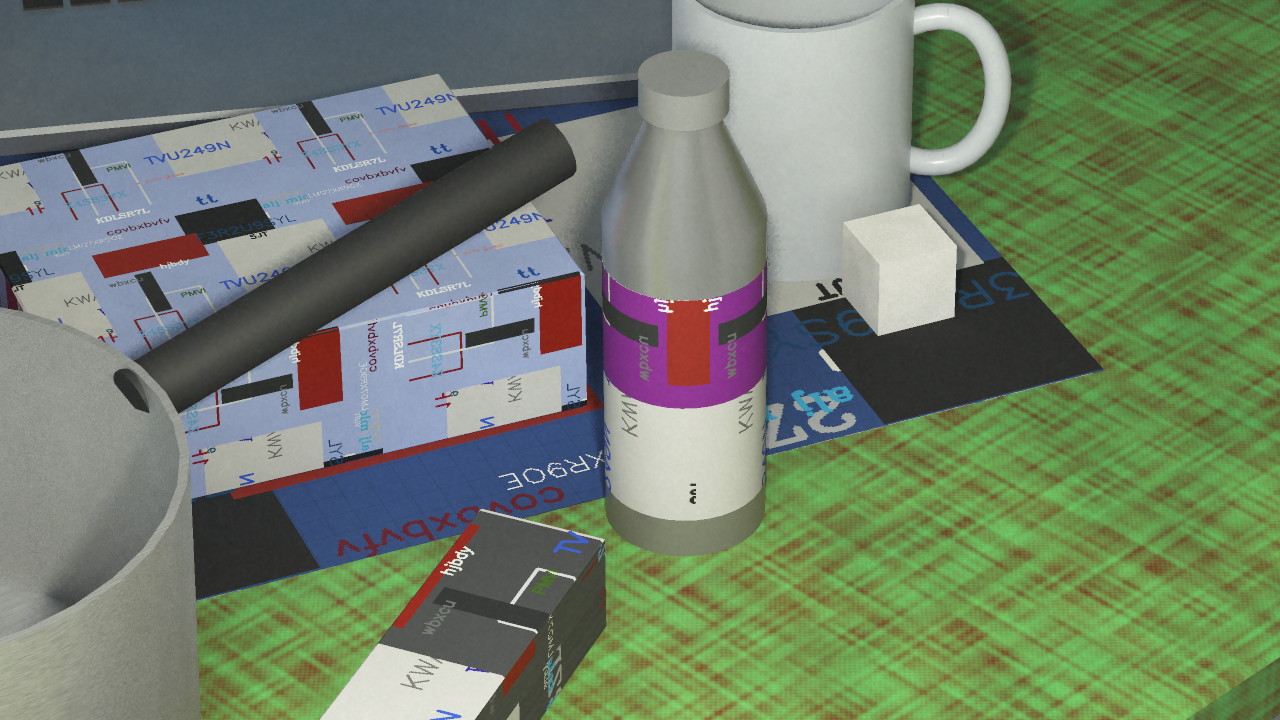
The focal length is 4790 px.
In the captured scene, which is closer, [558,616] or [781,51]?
[558,616]

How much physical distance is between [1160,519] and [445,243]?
27.3 centimetres

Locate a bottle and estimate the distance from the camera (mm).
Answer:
(684, 320), 1583 mm

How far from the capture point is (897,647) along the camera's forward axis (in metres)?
1.59

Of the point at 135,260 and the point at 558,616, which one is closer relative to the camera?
the point at 558,616

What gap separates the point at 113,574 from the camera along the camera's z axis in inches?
62.59

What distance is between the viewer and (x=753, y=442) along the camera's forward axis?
162.6 centimetres

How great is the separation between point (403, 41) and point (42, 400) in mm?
375

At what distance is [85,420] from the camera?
156.3cm

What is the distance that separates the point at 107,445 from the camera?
156.1 centimetres

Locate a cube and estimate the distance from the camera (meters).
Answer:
[899, 269], 1.735 meters

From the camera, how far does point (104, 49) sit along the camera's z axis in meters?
1.90

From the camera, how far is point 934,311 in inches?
69.00

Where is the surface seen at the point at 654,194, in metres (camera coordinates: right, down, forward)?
(0.005, -0.054, 1.567)

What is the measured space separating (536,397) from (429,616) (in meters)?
0.17

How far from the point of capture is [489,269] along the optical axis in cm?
168.2

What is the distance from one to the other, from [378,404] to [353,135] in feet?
0.42

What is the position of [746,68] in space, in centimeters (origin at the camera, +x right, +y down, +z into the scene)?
(3.9, -10.5, 173.1)
